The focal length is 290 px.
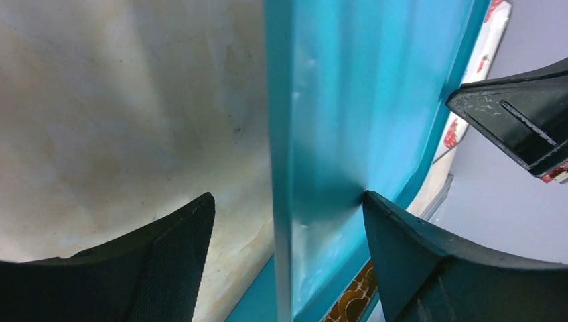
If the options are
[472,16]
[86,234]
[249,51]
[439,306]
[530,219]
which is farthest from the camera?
[530,219]

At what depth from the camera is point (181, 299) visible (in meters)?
0.10

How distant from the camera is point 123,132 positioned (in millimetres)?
120

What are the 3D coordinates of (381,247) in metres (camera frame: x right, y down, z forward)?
(0.038, 0.036, 0.118)

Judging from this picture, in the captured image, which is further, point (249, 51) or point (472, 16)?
point (472, 16)

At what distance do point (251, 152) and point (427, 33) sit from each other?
4.65 inches

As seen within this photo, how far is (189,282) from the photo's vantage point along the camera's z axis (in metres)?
0.11

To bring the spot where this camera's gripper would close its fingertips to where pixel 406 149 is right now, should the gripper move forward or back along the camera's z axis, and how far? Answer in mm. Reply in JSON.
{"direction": "forward", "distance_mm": 49}

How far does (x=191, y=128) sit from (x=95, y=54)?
0.05 m

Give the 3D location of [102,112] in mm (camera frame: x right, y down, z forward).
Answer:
(-72, -19, 111)

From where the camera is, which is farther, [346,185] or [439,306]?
[346,185]

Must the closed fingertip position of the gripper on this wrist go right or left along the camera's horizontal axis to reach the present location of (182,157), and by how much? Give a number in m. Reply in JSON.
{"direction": "left", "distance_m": 0.053}

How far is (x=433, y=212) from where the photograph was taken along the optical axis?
78.6cm

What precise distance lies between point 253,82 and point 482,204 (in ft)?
2.82

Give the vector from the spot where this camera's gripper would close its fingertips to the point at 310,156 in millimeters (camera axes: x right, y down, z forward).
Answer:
(8, -21, -43)

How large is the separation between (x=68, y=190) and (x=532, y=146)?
285mm

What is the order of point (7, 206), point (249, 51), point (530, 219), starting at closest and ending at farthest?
point (7, 206) < point (249, 51) < point (530, 219)

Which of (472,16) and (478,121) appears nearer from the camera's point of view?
(472,16)

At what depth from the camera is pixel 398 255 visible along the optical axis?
10.1cm

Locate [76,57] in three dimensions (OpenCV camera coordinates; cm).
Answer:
(-7.4, -3.6, 9.9)

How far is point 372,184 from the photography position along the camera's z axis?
16.9cm

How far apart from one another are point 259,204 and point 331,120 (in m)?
0.11

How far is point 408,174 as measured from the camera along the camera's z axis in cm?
22.8

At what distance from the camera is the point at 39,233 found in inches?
4.33

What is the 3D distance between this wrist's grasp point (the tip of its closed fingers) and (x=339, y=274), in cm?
6.1

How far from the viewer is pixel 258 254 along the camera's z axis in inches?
9.02

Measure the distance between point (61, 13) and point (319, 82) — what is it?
8.6cm
